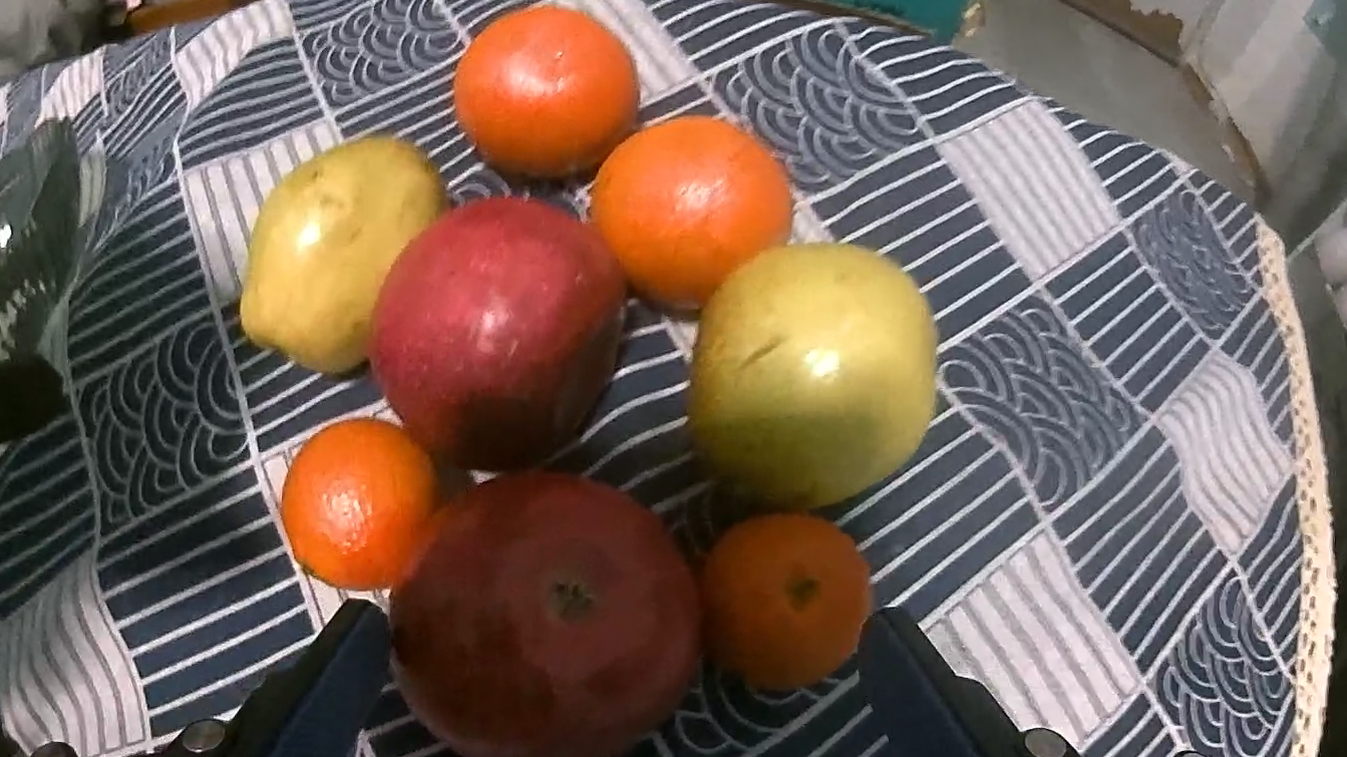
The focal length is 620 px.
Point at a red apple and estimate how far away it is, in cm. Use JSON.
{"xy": [544, 621], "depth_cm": 11.4}
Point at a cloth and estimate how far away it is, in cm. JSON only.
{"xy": [1106, 521], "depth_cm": 16.8}
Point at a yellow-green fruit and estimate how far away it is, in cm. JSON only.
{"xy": [816, 345], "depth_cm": 13.5}
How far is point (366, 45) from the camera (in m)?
0.24
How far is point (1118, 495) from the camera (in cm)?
17.0
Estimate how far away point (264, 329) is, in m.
0.16
